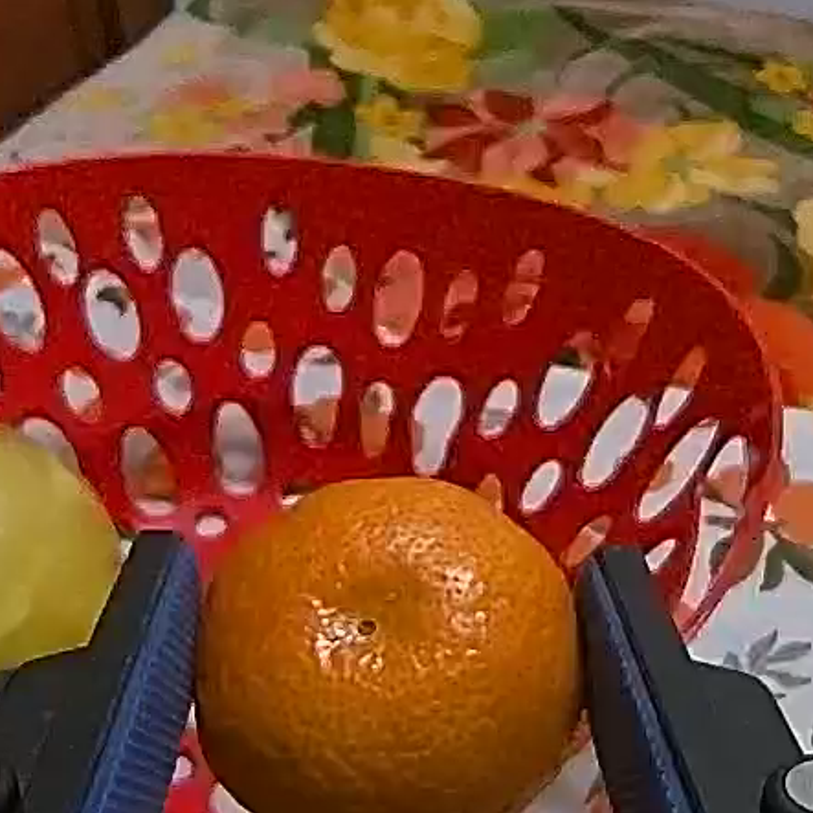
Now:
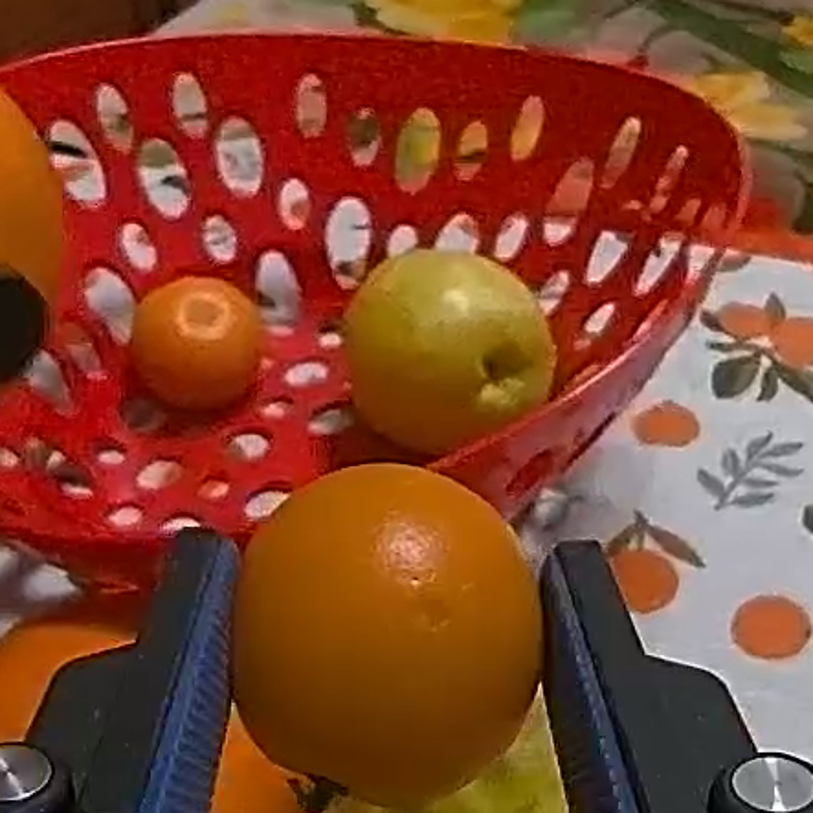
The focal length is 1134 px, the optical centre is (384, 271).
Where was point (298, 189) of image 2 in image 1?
[262, 335]
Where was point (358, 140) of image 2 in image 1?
[331, 282]
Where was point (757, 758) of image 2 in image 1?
on the gripper
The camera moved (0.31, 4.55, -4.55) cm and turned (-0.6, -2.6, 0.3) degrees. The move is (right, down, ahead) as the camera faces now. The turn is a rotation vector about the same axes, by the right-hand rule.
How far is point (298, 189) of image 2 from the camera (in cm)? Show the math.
Same point in image 1: (262, 335)
Lens distortion: small
Without the rotation = (262, 335) rotated by (0.6, 2.6, -0.3) degrees = (314, 323)
Disparity in y = 323 - 189 = 134 px
Pixels from centre = 323 - 271 = 52 px
Depth = (focal length * move down - pixels from centre * move ahead) / disparity = (1134 * 4.55 - 52 * (-4.55)) / 134 = (5159.7 - (-236.6)) / 134 = 5396.3 / 134 = 40.3 cm
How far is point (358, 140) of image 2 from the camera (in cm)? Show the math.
Same point in image 1: (331, 282)
Lens distortion: small
Without the rotation = (331, 282) rotated by (0.6, 2.6, -0.3) degrees = (383, 270)
Disparity in y = 270 - 140 = 130 px
Pixels from centre = 270 - 271 = -1 px
Depth = (focal length * move down - pixels from centre * move ahead) / disparity = (1134 * 4.55 - (-1) * (-4.55)) / 130 = (5159.7 - 4.55) / 130 = 5155.15 / 130 = 39.7 cm
